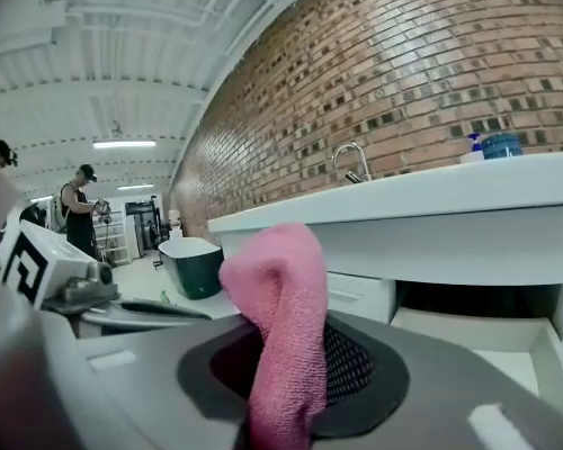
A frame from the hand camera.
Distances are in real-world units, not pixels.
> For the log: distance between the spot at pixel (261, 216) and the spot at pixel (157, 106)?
3.58 metres.
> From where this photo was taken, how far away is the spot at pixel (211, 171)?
2.09 metres.
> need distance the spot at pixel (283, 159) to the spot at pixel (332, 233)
0.88 metres.
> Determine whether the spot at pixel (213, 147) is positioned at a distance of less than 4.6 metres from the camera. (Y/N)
Y.
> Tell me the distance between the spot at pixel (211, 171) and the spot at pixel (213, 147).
0.30 metres.
